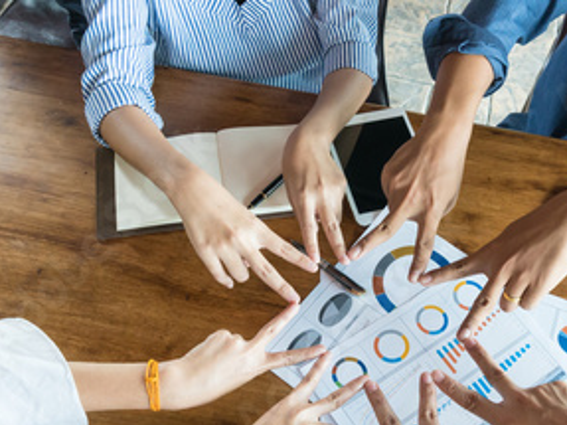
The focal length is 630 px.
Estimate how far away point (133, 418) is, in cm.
59.3
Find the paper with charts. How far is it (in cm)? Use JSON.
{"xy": [429, 352], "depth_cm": 63.3}
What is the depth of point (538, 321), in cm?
65.3
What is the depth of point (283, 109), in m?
0.74
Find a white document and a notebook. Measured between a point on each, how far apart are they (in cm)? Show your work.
White document: pixel (362, 309), depth ~ 64.8 cm
Notebook: pixel (212, 157), depth ~ 71.0 cm
Gap across the image ~ 23.9 cm
Depth gap = 71.0 - 64.8 = 6.2 cm
Total distance = sqrt(gap across the image**2 + depth gap**2) = sqrt(23.9**2 + 6.2**2) = 24.7 cm
